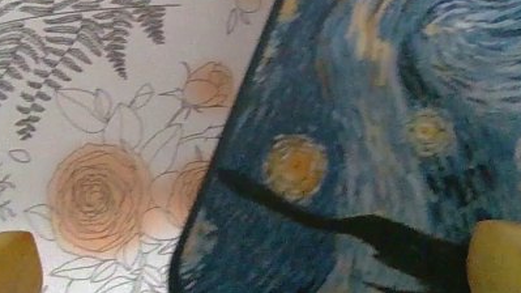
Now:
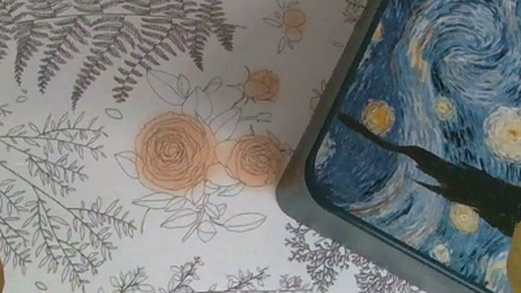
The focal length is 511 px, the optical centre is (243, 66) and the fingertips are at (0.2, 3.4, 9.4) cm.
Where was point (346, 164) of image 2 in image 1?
[237, 265]
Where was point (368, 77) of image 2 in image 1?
[274, 94]
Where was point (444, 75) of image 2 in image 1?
[426, 63]
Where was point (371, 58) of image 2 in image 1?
[279, 55]
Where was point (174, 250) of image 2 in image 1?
out of view
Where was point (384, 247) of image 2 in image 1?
out of view
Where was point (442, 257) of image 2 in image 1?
out of view
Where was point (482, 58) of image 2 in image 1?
[507, 14]
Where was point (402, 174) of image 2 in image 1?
[346, 275]
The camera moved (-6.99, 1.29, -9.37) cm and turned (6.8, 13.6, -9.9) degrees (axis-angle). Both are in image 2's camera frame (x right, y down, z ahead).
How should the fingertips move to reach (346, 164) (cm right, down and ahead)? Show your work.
In image 1: (237, 265)
Lens distortion: small
Without the rotation = (237, 265) rotated by (-6.8, -13.6, 9.9) degrees = (66, 333)
Shift in x = 66 - 346 = -280 px
Pixels from centre = 66 - 243 = -177 px
Depth = (focal length × move right - pixels from centre × move ahead) / shift = (511 × (-6.99) - (-177) × (-9.37)) / (-280) = (-3571.89 - 1658.49) / (-280) = -5230.38 / (-280) = 18.7 cm
Right of the camera = (x - centre x) × depth / focal length = (346 - 243) × 18.7 / 511 = 3.8 cm
Down from the camera = (y - centre y) × depth / focal length = (164 - 66) × 18.7 / 511 = 3.6 cm
From the fingertips = (right, down, depth) - fingertips = (3.8, 3.6, 18.7) - (0.2, 3.4, 9.4) = (3.6, 0.2, 9.3) cm
Between the fingers? no
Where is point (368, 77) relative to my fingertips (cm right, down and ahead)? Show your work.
In image 1: (274, 94)
Lens distortion: small
Without the rotation = (274, 94) rotated by (-6.8, -13.6, 9.9) degrees = (141, 151)
Shift in x = 141 - 368 = -227 px
Pixels from centre = 141 - 243 = -102 px
Depth = (focal length × move right - pixels from centre × move ahead) / shift = (511 × (-6.99) - (-102) × (-9.37)) / (-227) = (-3571.89 - 955.74) / (-227) = -4527.63 / (-227) = 19.9 cm
Right of the camera = (x - centre x) × depth / focal length = (368 - 243) × 19.9 / 511 = 4.9 cm
Down from the camera = (y - centre y) × depth / focal length = (77 - 66) × 19.9 / 511 = 0.4 cm
From the fingertips = (right, down, depth) - fingertips = (4.9, 0.4, 19.9) - (0.2, 3.4, 9.4) = (4.7, -3.0, 10.5) cm
Between the fingers? no
